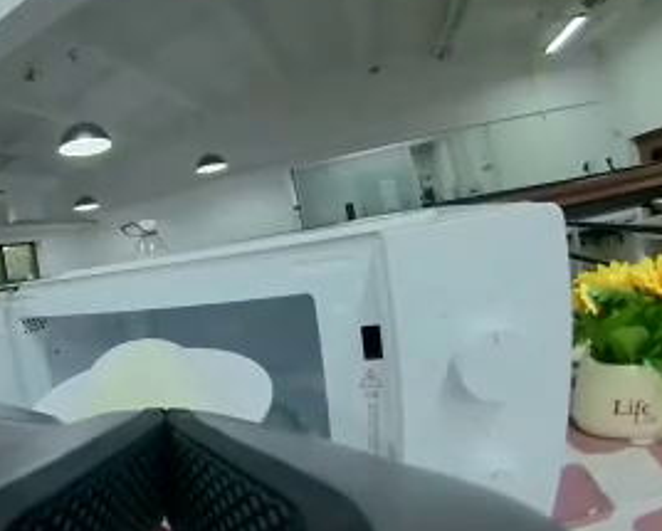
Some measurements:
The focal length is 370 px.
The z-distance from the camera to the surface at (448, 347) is 0.212 m.
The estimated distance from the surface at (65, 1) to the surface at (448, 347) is 1.776 m.
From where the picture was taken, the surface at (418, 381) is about 0.216 m away.
